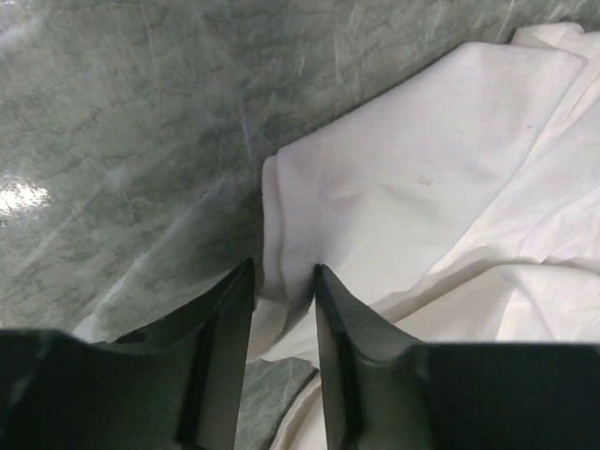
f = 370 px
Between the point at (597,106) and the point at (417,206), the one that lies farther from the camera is the point at (597,106).
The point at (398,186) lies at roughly 14 centimeters from the camera.
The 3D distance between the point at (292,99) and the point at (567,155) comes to 19 centimeters.
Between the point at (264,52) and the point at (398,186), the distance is 7 centimeters.
